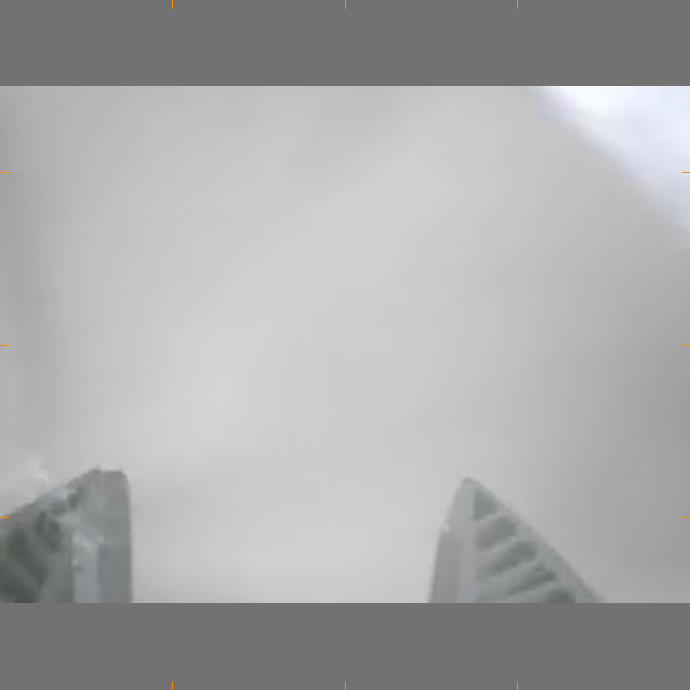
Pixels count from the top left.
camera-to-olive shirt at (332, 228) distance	168 mm
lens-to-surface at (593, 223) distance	174 mm
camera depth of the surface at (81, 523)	119 mm
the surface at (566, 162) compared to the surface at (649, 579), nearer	The surface at (566, 162)
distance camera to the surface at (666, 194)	174 mm
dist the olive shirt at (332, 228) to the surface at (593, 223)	40 mm
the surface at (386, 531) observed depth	188 mm
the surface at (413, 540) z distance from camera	189 mm
